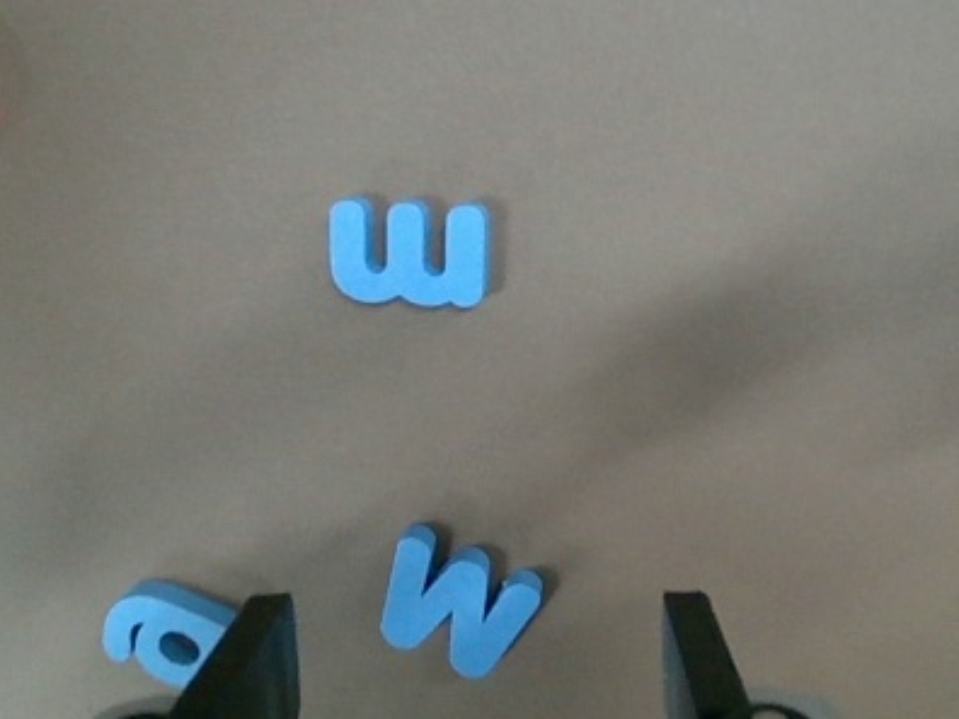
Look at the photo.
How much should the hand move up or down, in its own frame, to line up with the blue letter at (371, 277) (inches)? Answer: It's 2.2 inches up.
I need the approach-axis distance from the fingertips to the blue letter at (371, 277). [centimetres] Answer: Around 6.2 centimetres forward.
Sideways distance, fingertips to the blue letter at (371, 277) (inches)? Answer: Just about 1.1 inches left.
